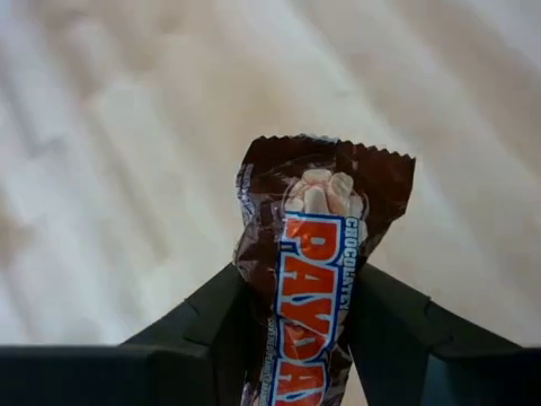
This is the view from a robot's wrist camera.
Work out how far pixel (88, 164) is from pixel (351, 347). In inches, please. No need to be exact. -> 11 inches
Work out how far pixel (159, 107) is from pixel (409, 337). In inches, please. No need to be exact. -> 10 inches
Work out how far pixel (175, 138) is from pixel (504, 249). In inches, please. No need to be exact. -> 9 inches
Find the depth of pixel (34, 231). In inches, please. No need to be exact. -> 13 inches
